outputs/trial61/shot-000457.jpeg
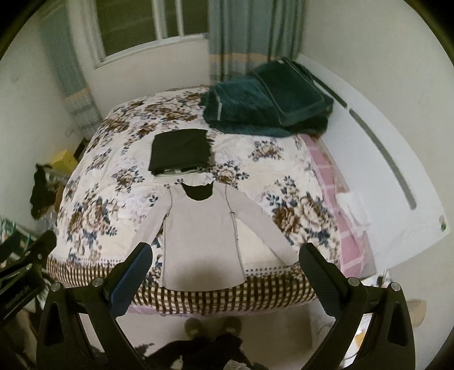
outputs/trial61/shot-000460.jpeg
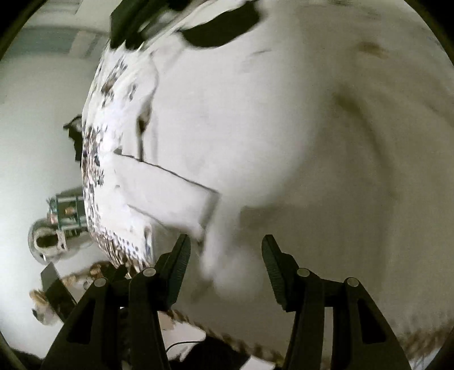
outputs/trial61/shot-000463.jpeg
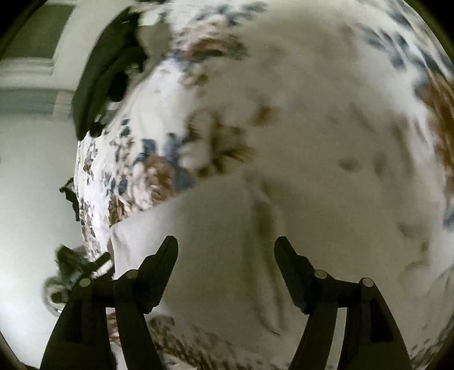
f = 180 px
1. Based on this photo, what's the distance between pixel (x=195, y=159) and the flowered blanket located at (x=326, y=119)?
My estimate is 15.2 cm.
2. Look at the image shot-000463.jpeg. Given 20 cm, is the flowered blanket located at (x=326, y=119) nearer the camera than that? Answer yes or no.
yes
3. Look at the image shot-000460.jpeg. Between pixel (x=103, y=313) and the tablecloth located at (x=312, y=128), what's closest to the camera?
Pixel (x=103, y=313).
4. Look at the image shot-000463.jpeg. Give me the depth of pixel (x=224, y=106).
18.3 cm.
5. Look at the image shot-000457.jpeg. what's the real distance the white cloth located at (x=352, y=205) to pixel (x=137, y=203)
115.2 cm
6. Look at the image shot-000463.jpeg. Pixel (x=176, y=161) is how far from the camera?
Depth: 22.7 cm.
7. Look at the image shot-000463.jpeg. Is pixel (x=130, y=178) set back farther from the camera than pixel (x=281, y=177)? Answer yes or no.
yes
